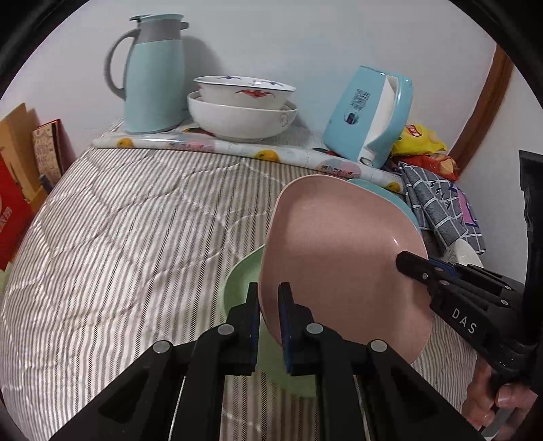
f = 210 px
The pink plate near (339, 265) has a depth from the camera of fifteen centimetres.
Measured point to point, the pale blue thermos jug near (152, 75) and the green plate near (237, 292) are thirty-six centimetres apart.
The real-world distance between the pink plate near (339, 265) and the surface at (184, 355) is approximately thirteen centimetres.
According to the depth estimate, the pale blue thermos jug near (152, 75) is twenty-three centimetres from the camera.
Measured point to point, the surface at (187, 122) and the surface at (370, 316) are forty-four centimetres apart.
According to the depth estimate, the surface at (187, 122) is thirty-six centimetres from the camera.
